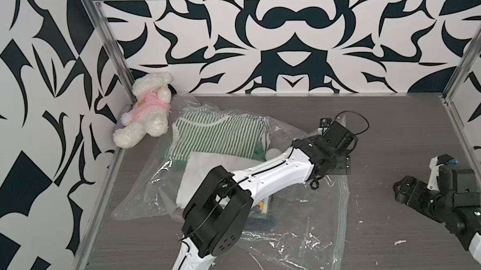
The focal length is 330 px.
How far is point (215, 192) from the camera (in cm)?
54.2
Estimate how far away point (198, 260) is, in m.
0.558
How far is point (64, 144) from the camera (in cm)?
87.5
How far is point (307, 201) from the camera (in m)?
0.951
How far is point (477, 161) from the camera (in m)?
1.109
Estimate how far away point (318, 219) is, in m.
0.903
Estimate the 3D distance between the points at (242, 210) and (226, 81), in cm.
77.9
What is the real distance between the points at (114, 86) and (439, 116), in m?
1.158
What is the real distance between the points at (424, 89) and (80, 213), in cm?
121.7
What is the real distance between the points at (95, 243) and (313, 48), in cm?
88.1
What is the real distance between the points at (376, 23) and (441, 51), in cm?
26.6
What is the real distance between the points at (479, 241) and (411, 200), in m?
0.199
